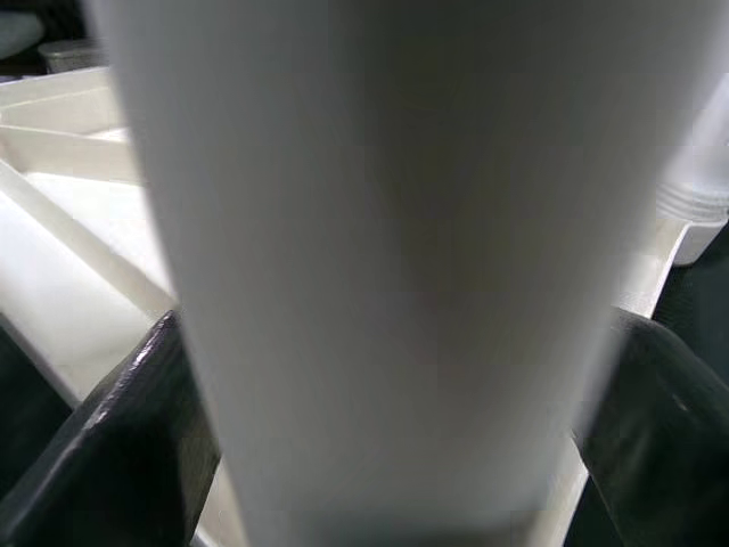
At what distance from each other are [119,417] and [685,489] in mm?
74

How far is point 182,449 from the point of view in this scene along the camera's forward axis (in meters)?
0.064

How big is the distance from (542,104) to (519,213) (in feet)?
0.039

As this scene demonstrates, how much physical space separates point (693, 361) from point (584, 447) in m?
0.024

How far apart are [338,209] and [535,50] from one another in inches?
1.03

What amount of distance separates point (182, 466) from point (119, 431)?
1.2 centimetres

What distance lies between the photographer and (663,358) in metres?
0.067

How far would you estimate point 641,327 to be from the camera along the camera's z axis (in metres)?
0.072

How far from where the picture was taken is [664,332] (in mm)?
71

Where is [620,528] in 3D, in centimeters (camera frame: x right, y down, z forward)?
(3.9, 4.0, 7.0)

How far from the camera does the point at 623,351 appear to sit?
71mm

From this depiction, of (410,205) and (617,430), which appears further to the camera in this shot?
(617,430)

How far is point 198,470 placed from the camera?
6.9 cm

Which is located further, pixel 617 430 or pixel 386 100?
pixel 617 430

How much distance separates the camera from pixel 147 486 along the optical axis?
0.060m

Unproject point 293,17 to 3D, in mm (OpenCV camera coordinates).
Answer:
(-8, -27, 49)

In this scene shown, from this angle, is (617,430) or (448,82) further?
(617,430)

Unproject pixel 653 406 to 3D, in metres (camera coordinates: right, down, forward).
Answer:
(0.041, 0.019, 0.065)

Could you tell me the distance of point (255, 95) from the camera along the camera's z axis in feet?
0.175

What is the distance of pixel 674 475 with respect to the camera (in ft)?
0.201
